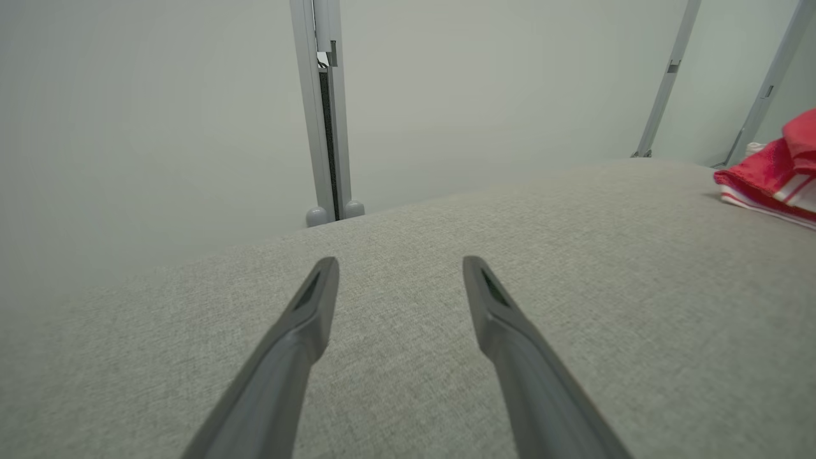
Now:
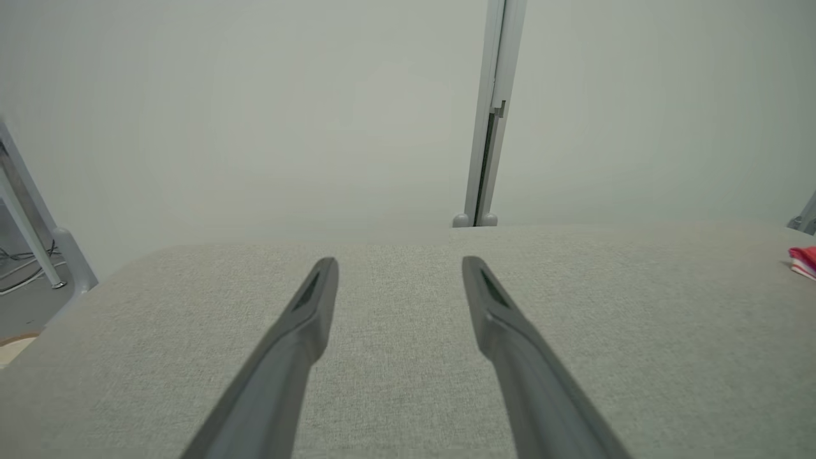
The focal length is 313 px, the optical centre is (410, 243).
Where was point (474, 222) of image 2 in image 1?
[336, 214]
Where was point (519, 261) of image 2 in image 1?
[392, 285]
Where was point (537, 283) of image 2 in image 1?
[434, 334]
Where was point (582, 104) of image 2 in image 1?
[433, 45]
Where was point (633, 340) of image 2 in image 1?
[673, 436]
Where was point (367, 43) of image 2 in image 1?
out of view
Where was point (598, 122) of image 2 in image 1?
[455, 69]
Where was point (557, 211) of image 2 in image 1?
[431, 185]
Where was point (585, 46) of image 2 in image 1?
out of view
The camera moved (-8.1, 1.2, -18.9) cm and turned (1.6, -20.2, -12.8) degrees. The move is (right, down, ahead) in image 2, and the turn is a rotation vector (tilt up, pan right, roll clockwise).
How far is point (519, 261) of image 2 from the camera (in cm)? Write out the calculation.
In image 1: (392, 285)
Lens distortion: small
With the camera's turn undone = (392, 285) rotated by (-1.6, 20.2, 12.8) degrees = (494, 303)
Disparity in y = 303 - 261 = 42 px
Pixels from centre = 303 - 243 = 60 px
Depth = (focal length * move down - pixels from centre * move ahead) / disparity = (313 * 1.2 - 60 * (-18.9)) / 42 = (375.6 - (-1134)) / 42 = 1509.6 / 42 = 35.9 cm
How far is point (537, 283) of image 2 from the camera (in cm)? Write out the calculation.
In image 1: (434, 334)
Lens distortion: small
With the camera's turn undone = (434, 334) rotated by (-1.6, 20.2, 12.8) degrees = (528, 368)
Disparity in y = 368 - 283 = 85 px
Pixels from centre = 368 - 243 = 125 px
Depth = (focal length * move down - pixels from centre * move ahead) / disparity = (313 * 1.2 - 125 * (-18.9)) / 85 = (375.6 - (-2362.5)) / 85 = 2738.1 / 85 = 32.2 cm
